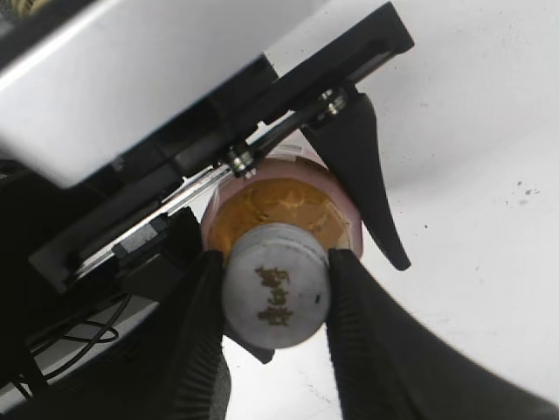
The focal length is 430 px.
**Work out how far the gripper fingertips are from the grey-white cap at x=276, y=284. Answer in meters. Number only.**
0.014

